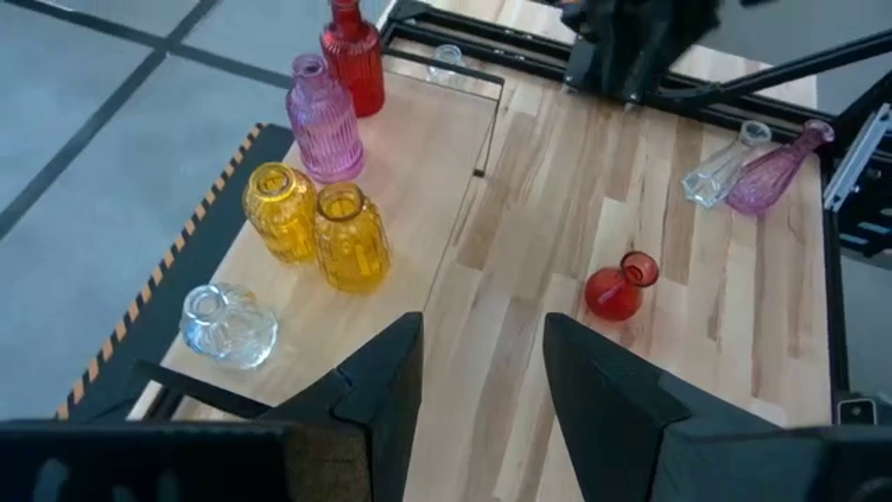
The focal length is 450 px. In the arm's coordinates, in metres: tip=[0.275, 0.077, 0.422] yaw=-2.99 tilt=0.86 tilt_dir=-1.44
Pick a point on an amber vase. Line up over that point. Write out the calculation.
Amber vase: at (351, 239)
Spot straight below the gripper: (449, 466)
Offset right in the image ≈ -0.081 m
Offset up in the image ≈ 0.145 m
Image right, in the arm's axes = (cos(yaw), sin(yaw)) = (cos(-2.99), sin(-2.99)) = (-0.989, -0.151)
Image up, in the arm's axes = (-sin(yaw), cos(yaw)) = (0.151, -0.989)
Move = offset right × image right + offset up × image up = -0.081 × (-0.989, -0.151) + 0.145 × (0.151, -0.989) = (0.102, -0.131) m
Goal = tip + move = (0.275, 0.077) + (0.102, -0.131) = (0.377, -0.054) m
Distance to move = √(0.102² + (-0.131)²) = 0.166 m
Lined up to begin with (within 0.02 m)? 0.166 ≥ 0.02, so no
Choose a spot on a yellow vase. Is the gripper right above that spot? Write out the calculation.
Yellow vase: at (280, 190)
Spot straight below the gripper: (449, 466)
Offset right in the image ≈ -0.138 m
Offset up in the image ≈ 0.180 m
Image right, in the arm's axes = (cos(yaw), sin(yaw)) = (cos(-2.99), sin(-2.99)) = (-0.989, -0.151)
Image up, in the arm's axes = (-sin(yaw), cos(yaw)) = (0.151, -0.989)
Move = offset right × image right + offset up × image up = -0.138 × (-0.989, -0.151) + 0.180 × (0.151, -0.989) = (0.164, -0.157) m
Goal = tip + move = (0.275, 0.077) + (0.164, -0.157) = (0.439, -0.080) m
Distance to move = √(0.164² + (-0.157)²) = 0.227 m
Lined up (within 0.02 m)? 0.227 ≥ 0.02, so no
